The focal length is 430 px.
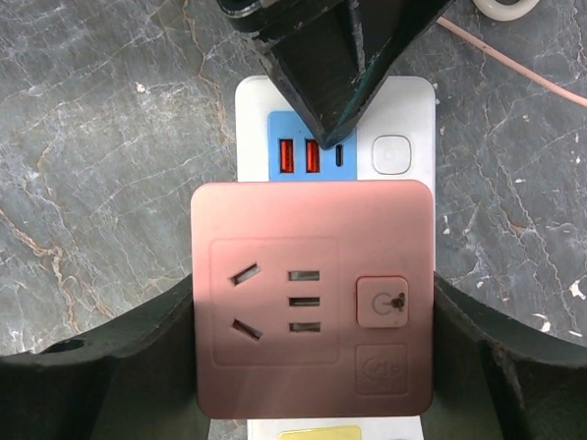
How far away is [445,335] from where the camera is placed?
0.095m

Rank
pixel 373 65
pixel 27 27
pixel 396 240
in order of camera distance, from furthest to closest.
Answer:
pixel 27 27, pixel 373 65, pixel 396 240

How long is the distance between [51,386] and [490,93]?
203 millimetres

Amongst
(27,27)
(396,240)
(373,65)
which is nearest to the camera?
(396,240)

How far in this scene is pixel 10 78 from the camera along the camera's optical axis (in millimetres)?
184

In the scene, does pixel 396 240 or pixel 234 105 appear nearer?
pixel 396 240

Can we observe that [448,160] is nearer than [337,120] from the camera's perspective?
No

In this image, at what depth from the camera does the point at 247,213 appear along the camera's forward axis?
103 millimetres

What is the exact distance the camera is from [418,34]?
0.389 feet

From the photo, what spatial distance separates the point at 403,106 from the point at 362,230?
8.1 centimetres

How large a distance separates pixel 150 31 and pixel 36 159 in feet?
0.240

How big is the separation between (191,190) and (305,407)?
0.381ft

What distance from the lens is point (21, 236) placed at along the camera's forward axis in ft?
0.620

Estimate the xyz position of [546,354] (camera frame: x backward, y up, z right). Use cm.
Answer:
(-6.5, -2.2, 4.1)

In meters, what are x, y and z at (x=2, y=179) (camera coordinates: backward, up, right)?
(-0.187, 0.017, -0.123)

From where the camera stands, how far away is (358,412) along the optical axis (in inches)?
4.03

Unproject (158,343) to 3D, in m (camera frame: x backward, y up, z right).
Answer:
(-0.085, -0.024, -0.026)

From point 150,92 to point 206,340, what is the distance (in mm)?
125

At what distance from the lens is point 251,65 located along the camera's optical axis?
0.188 meters

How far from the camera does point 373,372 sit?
4.01 inches

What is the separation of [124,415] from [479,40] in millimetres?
199

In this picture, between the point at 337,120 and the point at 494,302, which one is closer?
the point at 337,120

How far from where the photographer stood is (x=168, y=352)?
3.53 inches
